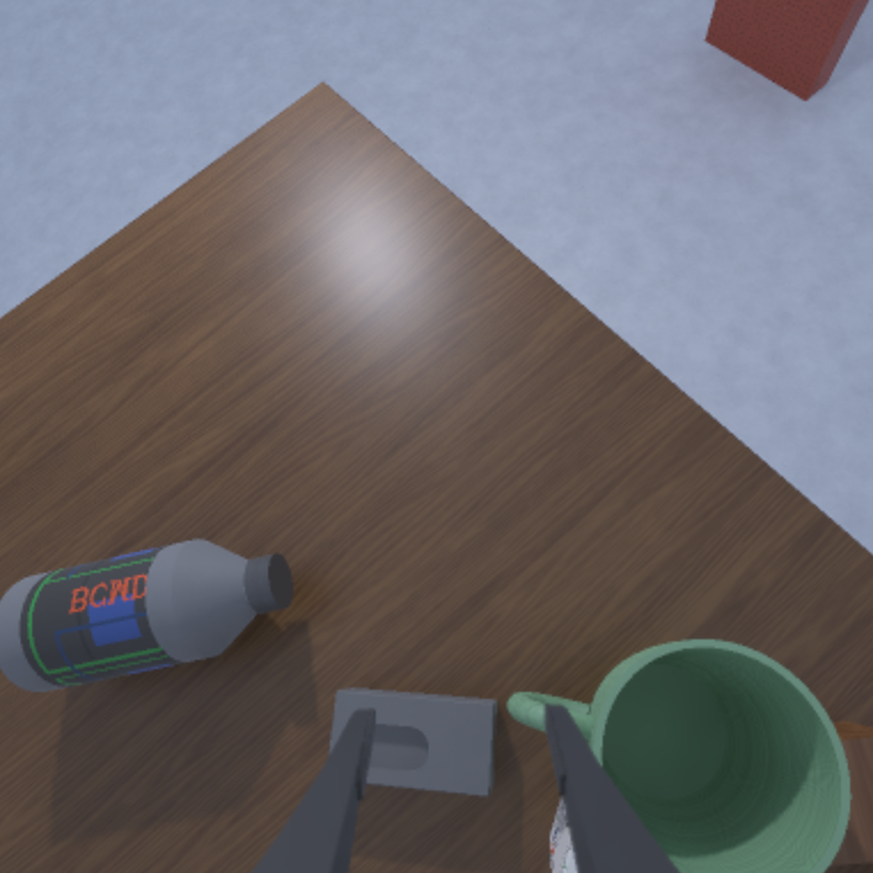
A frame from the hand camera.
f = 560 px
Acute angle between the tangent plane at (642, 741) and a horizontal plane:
0°
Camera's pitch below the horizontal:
66°
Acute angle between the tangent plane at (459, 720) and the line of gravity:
90°
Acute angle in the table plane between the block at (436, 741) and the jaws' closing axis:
5°
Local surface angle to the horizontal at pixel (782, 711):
87°
